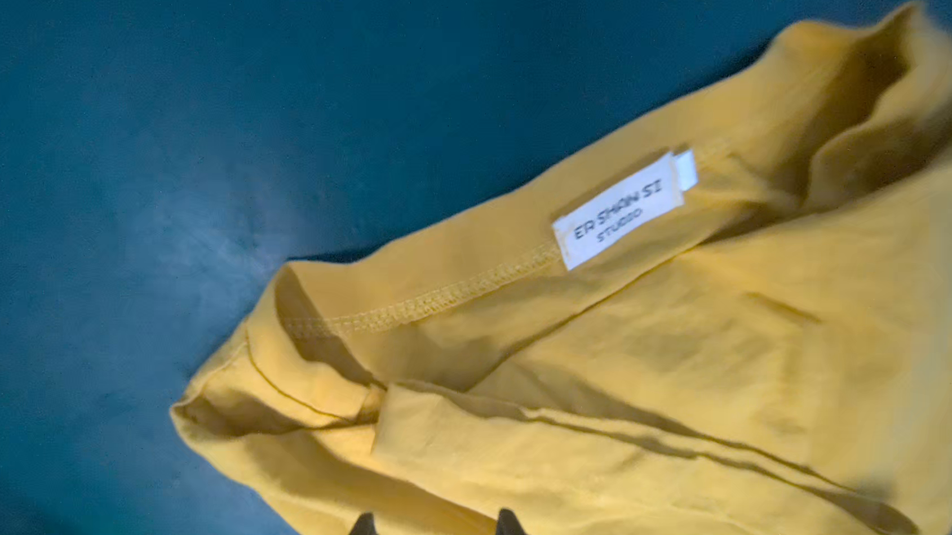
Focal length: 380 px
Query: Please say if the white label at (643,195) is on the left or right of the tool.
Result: right
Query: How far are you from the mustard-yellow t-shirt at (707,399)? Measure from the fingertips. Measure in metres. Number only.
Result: 0.106
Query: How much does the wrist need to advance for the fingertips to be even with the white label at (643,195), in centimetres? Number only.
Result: 5.4
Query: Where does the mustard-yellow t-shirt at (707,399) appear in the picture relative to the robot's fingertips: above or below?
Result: above
